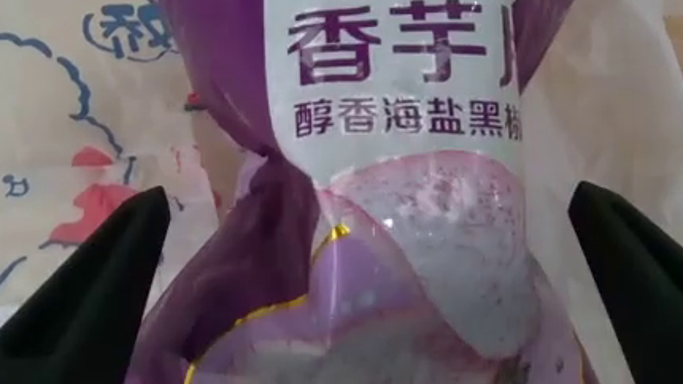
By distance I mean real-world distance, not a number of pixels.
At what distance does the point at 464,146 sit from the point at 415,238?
17 millimetres

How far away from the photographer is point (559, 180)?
0.173 m

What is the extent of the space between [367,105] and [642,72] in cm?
12.1

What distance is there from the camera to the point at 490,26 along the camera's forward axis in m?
0.089

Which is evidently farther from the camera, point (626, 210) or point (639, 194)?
point (639, 194)

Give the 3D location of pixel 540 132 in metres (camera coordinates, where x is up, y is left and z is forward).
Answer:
(0.020, -0.067, 0.178)

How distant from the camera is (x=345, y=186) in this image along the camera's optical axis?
81mm

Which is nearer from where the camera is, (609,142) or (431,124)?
(431,124)

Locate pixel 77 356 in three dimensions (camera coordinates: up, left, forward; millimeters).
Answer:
(-24, 39, 74)

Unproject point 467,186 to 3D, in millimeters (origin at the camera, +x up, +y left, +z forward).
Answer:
(1, -20, 82)

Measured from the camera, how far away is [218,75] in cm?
9.6

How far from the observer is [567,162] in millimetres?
173

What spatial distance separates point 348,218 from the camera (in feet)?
0.263

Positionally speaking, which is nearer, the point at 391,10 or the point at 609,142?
the point at 391,10

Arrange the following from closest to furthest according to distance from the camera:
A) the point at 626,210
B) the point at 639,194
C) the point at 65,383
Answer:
the point at 65,383
the point at 626,210
the point at 639,194

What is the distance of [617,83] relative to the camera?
6.54 inches

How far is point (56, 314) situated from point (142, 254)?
0.022 meters

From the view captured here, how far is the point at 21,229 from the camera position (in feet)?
0.655

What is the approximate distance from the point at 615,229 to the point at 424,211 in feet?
0.153

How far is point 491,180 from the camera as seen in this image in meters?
0.083

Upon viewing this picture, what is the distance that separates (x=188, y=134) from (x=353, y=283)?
6.23 inches

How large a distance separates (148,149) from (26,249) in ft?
0.201

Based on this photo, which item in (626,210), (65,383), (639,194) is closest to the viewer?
(65,383)
